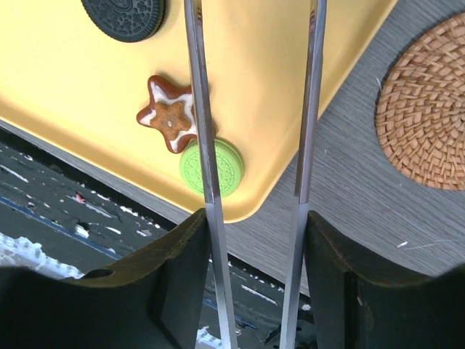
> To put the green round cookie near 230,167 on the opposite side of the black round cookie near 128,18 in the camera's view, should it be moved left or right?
left
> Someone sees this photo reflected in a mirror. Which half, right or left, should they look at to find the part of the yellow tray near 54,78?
right
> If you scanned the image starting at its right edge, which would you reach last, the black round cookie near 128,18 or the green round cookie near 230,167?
the black round cookie
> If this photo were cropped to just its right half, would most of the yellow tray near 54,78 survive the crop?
no
